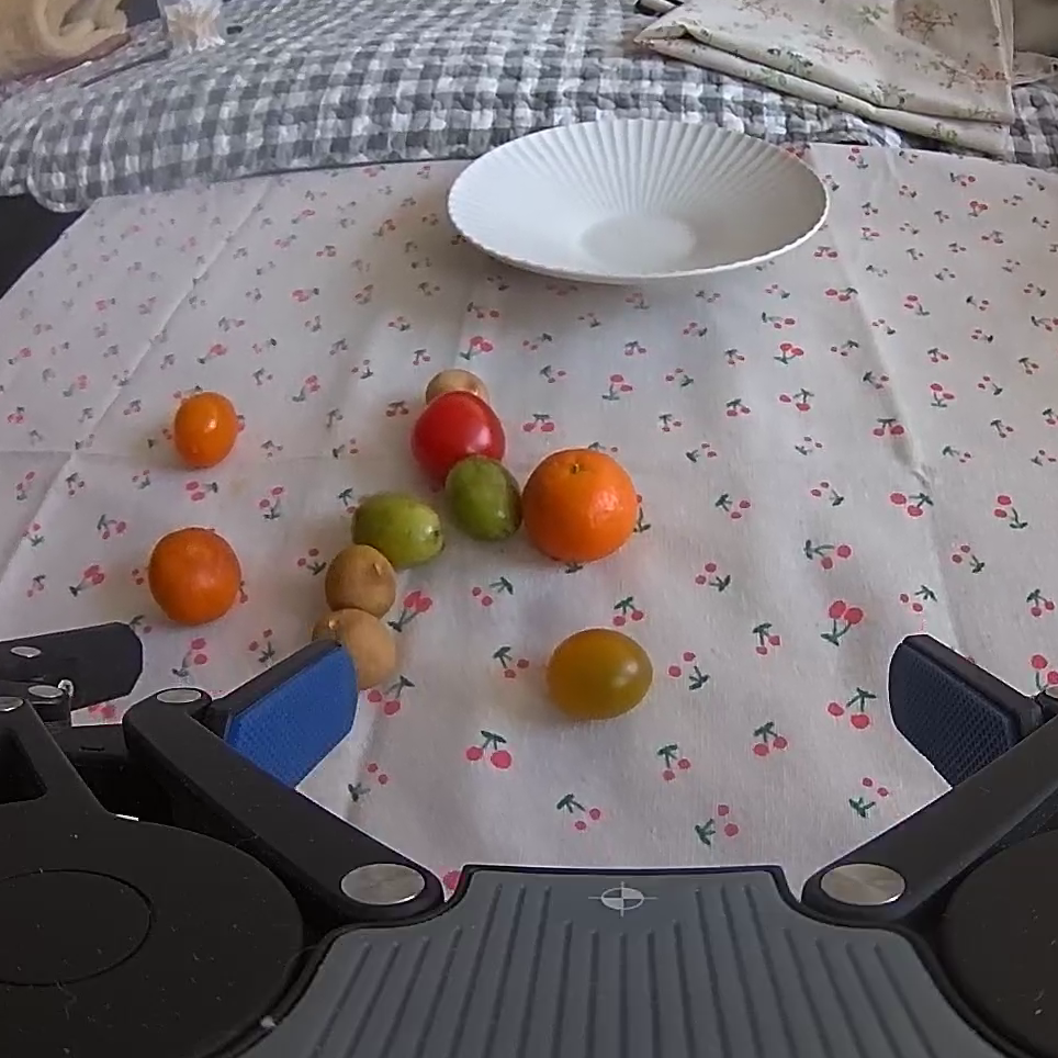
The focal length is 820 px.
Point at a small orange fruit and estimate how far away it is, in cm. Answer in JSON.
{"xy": [577, 504], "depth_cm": 28.5}
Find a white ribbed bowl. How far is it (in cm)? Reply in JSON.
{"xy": [596, 202], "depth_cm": 49.6}
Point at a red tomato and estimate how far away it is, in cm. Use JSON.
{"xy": [456, 425], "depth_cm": 32.1}
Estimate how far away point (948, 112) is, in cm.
55.2
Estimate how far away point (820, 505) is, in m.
0.317
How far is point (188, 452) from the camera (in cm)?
33.3
